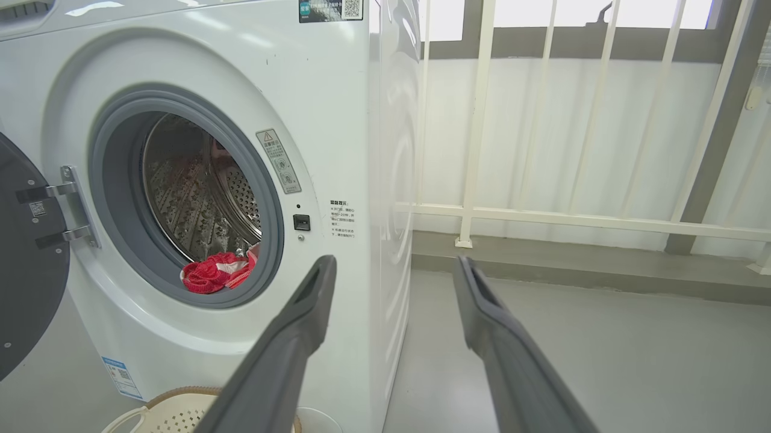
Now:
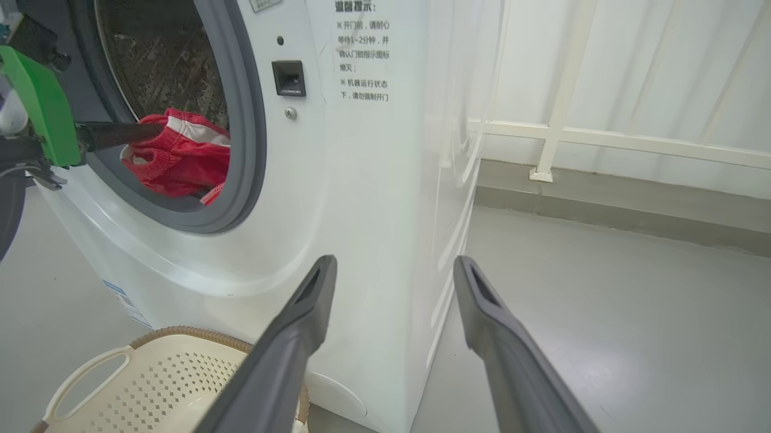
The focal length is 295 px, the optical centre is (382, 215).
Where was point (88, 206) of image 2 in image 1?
[116, 293]
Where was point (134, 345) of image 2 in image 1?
[148, 405]
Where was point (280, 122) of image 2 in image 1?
[294, 241]
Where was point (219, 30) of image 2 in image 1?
[265, 199]
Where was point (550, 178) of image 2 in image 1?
[470, 245]
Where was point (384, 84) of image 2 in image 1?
[352, 231]
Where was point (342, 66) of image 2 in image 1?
[332, 223]
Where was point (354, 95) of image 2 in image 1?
[338, 234]
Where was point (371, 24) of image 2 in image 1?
[346, 209]
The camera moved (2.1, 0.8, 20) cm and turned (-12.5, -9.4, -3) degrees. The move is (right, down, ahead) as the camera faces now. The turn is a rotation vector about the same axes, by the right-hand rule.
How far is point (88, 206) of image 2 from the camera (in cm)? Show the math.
Match in image 1: (116, 293)
Lens distortion: too large to triangulate
Depth ≈ 38.9 cm
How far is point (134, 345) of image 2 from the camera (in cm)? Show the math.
Match in image 1: (148, 405)
Lens distortion: too large to triangulate
Depth ≈ 38.8 cm
